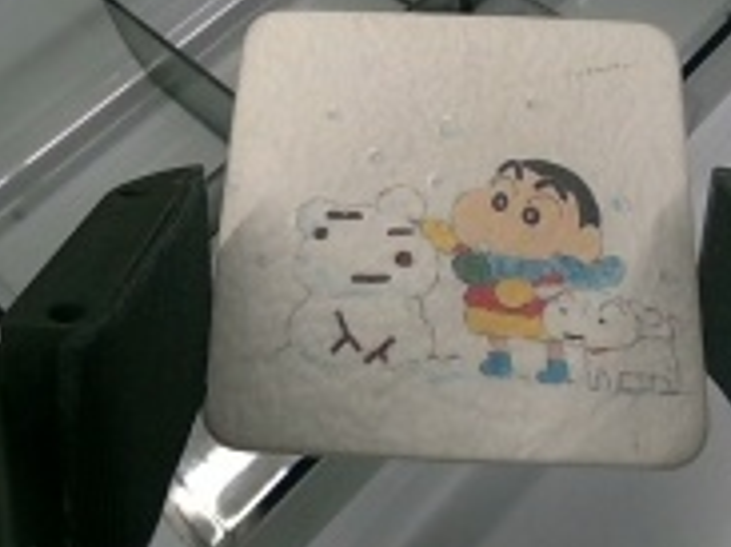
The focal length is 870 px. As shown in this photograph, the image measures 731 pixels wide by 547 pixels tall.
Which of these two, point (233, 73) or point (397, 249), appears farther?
point (233, 73)

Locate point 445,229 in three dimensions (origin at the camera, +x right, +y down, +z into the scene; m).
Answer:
(0.009, -0.005, 0.095)

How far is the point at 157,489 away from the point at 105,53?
17.1 cm

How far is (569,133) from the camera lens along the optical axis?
0.320ft

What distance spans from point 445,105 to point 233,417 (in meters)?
0.042

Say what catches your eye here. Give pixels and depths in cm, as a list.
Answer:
- square cartoon card (457, 241): 9.4 cm

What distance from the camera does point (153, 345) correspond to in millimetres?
78

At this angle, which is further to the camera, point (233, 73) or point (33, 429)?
point (233, 73)

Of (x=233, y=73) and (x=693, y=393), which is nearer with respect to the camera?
(x=693, y=393)

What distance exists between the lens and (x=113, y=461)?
0.230ft

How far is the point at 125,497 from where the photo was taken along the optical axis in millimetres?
72

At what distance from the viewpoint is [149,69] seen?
0.213m

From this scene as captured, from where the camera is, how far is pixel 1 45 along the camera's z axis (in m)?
0.231

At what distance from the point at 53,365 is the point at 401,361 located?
0.036 meters

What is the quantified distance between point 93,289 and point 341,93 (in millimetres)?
41

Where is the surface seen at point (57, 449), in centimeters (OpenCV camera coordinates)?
(-2.4, 1.4, 6.9)

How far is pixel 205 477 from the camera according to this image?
0.545 feet

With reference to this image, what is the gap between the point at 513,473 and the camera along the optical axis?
0.531 ft
